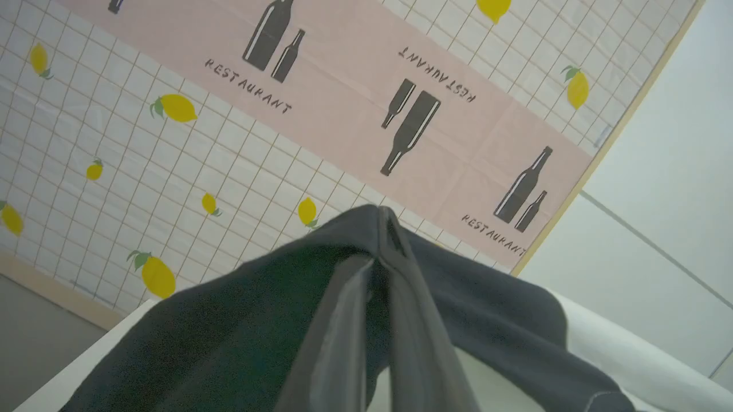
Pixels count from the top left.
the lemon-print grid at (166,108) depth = 0.520 meters
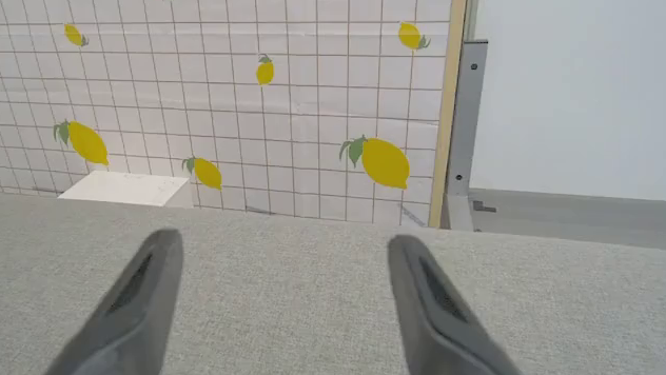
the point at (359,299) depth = 0.326 meters
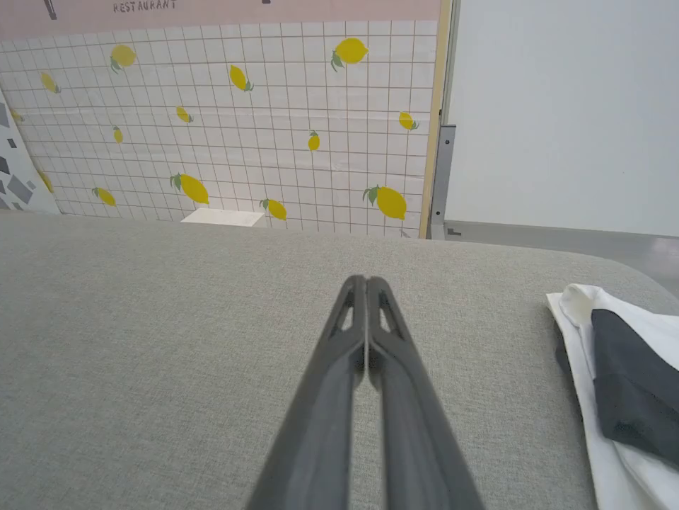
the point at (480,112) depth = 0.877 meters
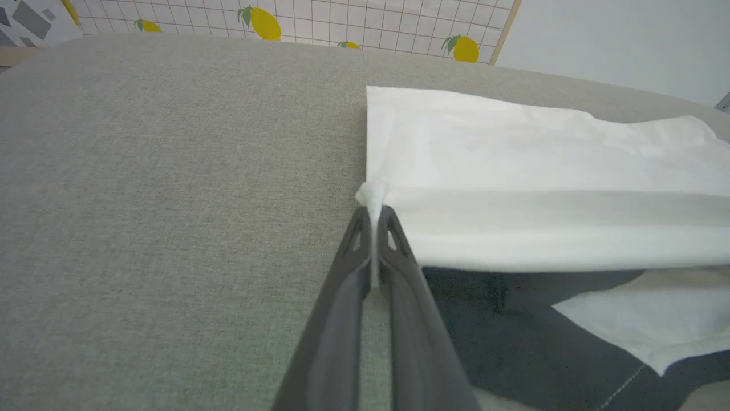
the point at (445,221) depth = 0.170 meters
